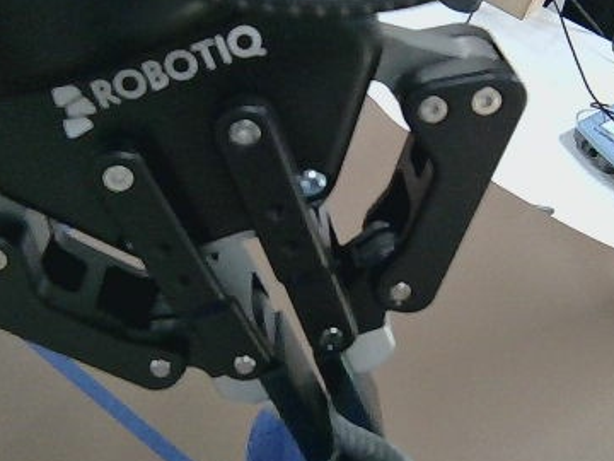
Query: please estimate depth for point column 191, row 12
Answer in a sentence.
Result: The depth is 0.115 m.
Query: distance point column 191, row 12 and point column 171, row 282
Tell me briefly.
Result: Roughly 0.051 m.
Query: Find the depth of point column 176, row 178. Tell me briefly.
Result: 0.134 m, roughly.
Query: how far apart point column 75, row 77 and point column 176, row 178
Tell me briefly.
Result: Just about 0.024 m.
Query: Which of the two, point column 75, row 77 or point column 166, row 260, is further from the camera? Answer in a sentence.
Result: That would be point column 166, row 260.
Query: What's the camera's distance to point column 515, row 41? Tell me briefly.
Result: Estimated at 1.184 m.
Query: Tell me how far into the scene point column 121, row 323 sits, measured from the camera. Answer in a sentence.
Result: The camera is 0.157 m from point column 121, row 323.
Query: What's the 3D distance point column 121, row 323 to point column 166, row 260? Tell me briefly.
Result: Approximately 0.024 m.
